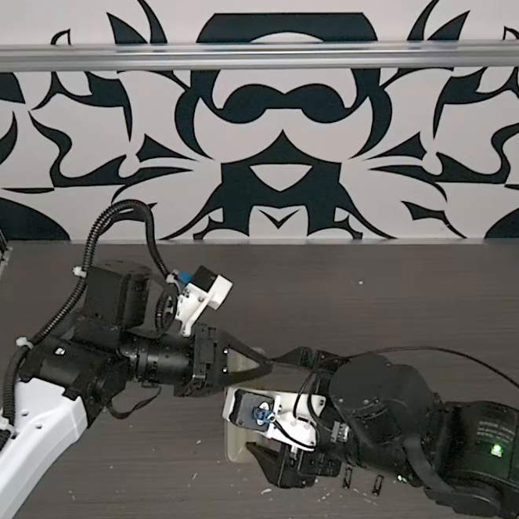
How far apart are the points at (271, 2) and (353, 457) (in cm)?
71.0
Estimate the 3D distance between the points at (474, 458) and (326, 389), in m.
0.122
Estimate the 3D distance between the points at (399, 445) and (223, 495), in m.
0.489
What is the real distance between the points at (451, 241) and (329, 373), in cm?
89.1
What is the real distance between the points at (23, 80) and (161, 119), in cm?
23.5
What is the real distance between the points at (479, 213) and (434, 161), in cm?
17.4
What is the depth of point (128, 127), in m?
1.075
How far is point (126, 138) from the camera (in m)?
1.089
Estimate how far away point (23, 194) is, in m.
1.187
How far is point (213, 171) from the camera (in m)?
1.140
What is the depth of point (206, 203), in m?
1.202
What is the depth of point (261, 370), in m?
0.679
